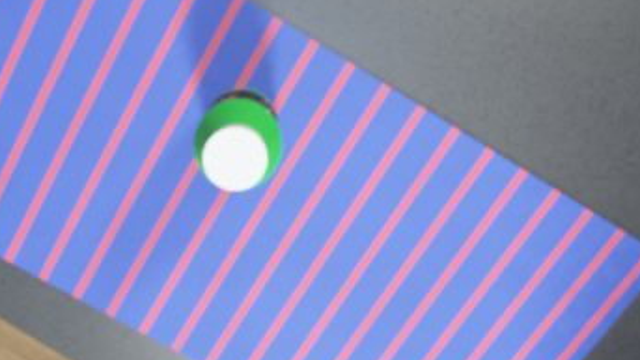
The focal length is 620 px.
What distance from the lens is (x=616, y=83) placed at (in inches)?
17.19

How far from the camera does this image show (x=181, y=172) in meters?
0.42

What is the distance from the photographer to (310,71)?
41.2cm

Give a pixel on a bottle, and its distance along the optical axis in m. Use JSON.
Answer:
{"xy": [237, 144], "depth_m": 0.291}

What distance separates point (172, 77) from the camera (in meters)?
0.40
